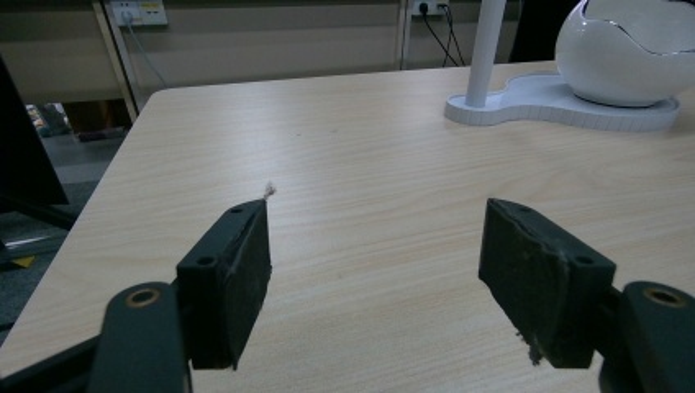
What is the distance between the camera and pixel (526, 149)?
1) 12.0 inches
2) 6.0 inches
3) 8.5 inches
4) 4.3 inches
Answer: 1) 12.0 inches
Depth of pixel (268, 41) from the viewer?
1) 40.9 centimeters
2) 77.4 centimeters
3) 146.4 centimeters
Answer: 3) 146.4 centimeters
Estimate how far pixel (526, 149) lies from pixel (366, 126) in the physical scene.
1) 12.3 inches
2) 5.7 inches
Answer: 2) 5.7 inches
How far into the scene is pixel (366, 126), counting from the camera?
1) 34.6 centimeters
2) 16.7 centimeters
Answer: 1) 34.6 centimeters
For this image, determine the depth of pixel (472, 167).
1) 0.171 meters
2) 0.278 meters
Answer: 2) 0.278 meters
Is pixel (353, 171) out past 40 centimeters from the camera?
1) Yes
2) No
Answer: 2) No
